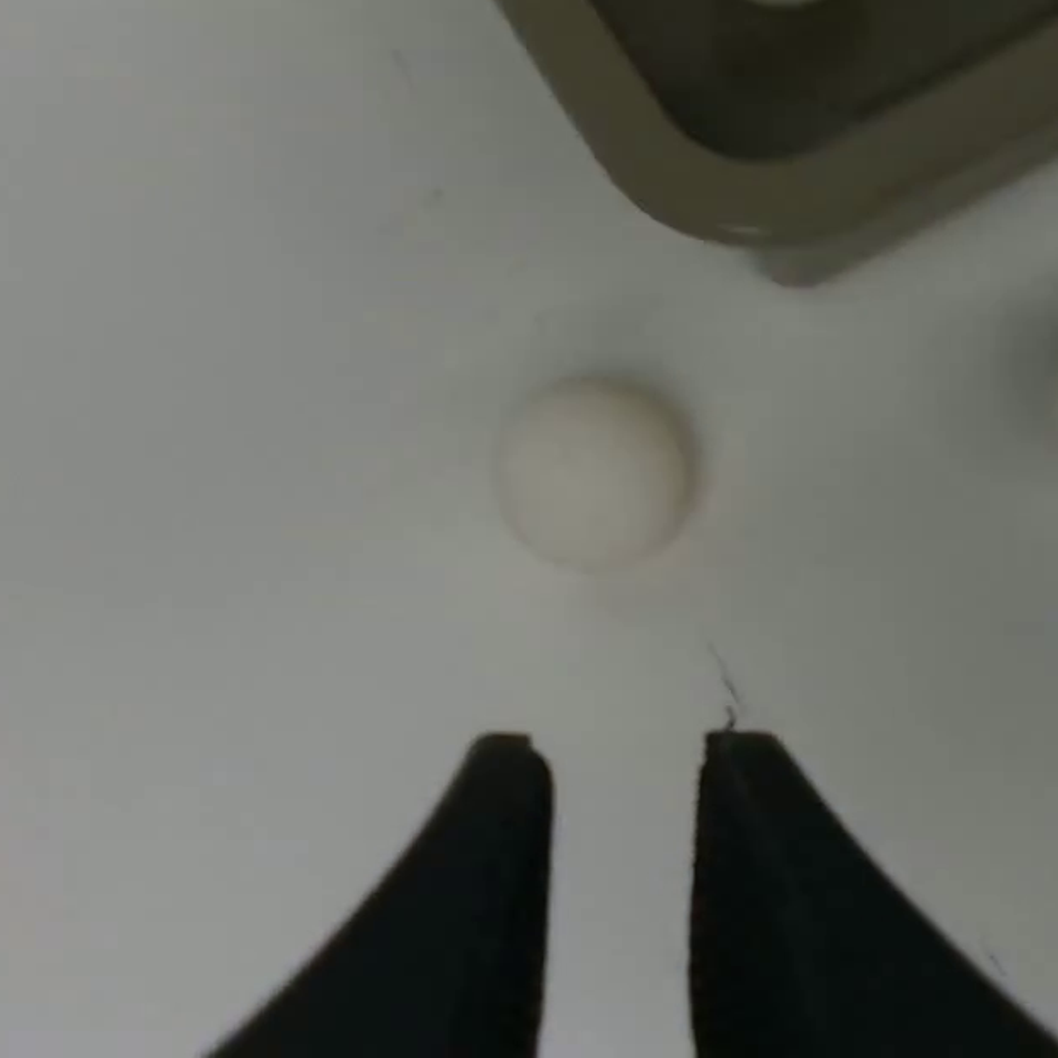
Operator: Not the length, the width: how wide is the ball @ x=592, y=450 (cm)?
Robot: 4.2 cm
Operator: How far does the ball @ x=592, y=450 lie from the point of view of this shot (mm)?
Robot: 318 mm
